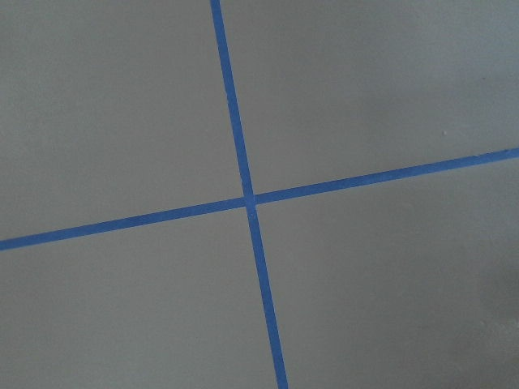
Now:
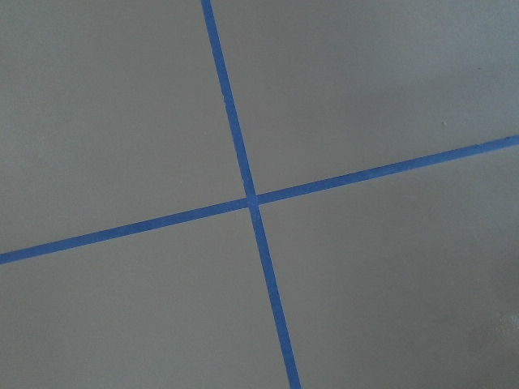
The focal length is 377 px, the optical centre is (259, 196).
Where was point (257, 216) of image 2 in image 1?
[254, 216]
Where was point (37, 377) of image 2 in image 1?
[35, 359]
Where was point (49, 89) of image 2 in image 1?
[51, 78]
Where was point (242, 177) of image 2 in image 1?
[240, 176]
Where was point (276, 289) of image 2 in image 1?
[268, 288]
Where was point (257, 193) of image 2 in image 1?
[255, 193]
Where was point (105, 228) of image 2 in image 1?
[104, 219]
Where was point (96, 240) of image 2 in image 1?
[95, 231]
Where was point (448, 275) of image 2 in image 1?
[437, 282]
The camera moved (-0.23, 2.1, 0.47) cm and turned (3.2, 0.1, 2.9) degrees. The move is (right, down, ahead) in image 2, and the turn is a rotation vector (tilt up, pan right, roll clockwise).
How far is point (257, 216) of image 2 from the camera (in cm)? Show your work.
Same point in image 1: (254, 216)
Lens distortion: small
Without the rotation = (254, 216) rotated by (-3.2, -0.1, -2.9) degrees = (255, 237)
Disparity in y = 237 − 216 = 21 px
Pixels from centre = 237 − 196 = 41 px
Depth = (focal length × move down − pixels from centre × move ahead) / disparity = (377 × 2.1 − 41 × 0.47) / 21 = (791.7 − 19.27) / 21 = 772.43 / 21 = 36.8 cm
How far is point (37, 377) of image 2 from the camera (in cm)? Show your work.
Same point in image 1: (35, 359)
Lens distortion: small
Without the rotation = (35, 359) rotated by (-3.2, -0.1, -2.9) degrees = (37, 396)
Disparity in y = 396 − 377 = 19 px
Pixels from centre = 396 − 196 = 200 px
Depth = (focal length × move down − pixels from centre × move ahead) / disparity = (377 × 2.1 − 200 × 0.47) / 19 = (791.7 − 94) / 19 = 697.7 / 19 = 36.7 cm
